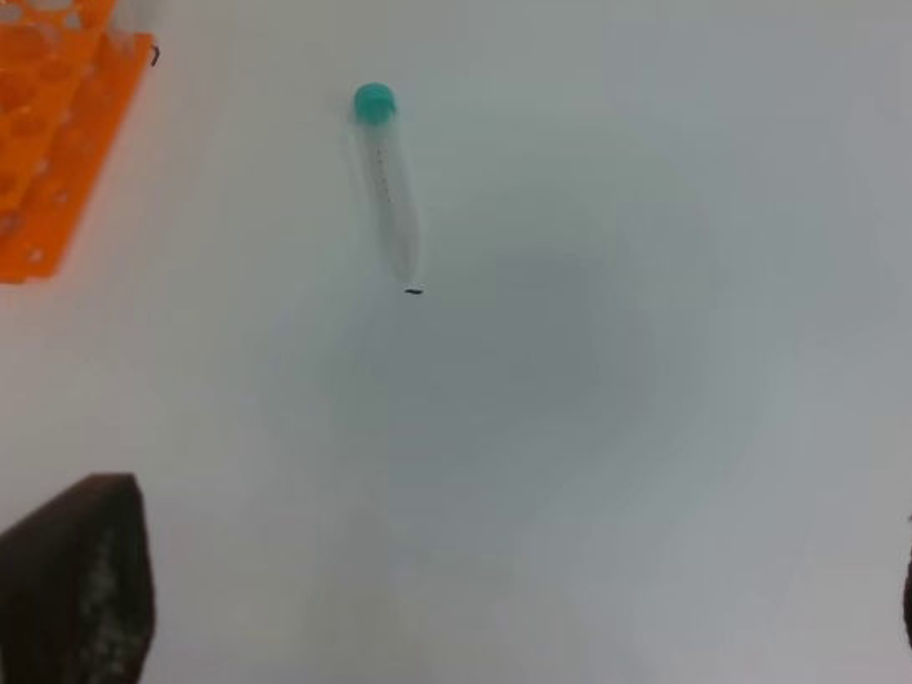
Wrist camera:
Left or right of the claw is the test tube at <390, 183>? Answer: Left.
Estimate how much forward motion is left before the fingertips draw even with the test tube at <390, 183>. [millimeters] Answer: 402 mm.
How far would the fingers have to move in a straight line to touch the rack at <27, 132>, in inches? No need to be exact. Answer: 17 in.
